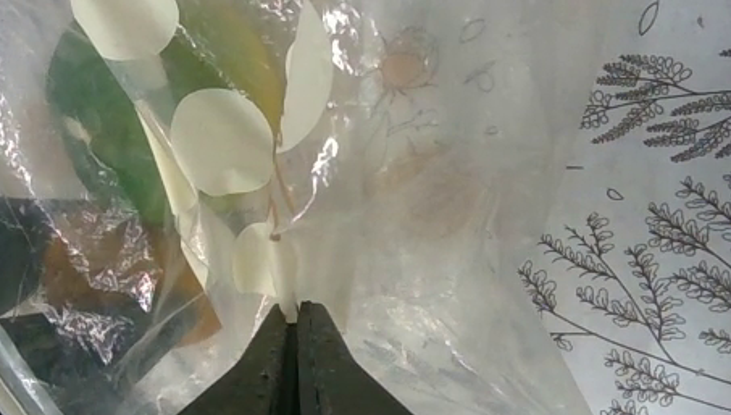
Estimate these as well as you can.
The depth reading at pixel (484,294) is 20.8 centimeters.
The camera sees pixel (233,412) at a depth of 8.5 centimeters.
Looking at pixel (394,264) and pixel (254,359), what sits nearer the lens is pixel (254,359).
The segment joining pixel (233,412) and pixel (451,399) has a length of 14.3 centimeters.
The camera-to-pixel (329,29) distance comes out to 20.4 centimeters.
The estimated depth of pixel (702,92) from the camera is 16.9 centimeters.
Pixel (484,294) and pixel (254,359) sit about 11.4 centimeters from each other.
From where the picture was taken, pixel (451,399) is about 21.7 centimeters away.
